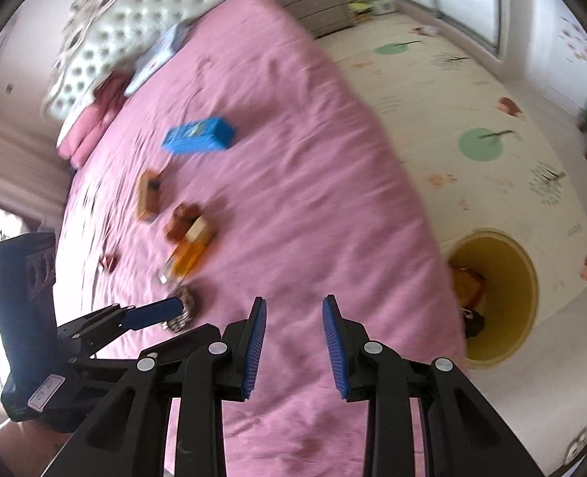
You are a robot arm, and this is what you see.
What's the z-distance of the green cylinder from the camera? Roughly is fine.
I don't see the green cylinder anywhere in the frame.
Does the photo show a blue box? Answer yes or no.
yes
